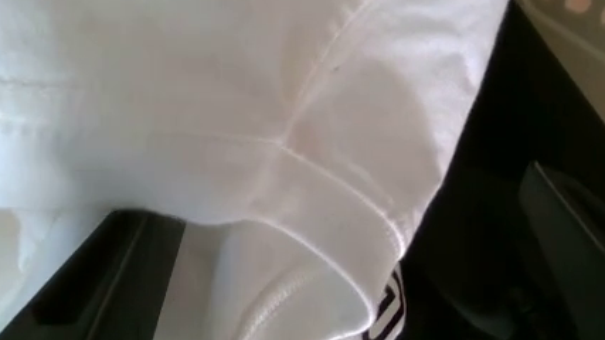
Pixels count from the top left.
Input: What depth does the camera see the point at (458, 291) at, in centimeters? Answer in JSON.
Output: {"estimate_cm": 22.2}
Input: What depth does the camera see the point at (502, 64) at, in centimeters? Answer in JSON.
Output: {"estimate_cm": 29.8}
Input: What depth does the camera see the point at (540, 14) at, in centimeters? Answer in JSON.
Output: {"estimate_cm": 42.5}
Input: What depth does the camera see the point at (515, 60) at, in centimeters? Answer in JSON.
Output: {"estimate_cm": 30.3}
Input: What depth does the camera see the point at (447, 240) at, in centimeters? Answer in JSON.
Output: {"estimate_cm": 23.4}
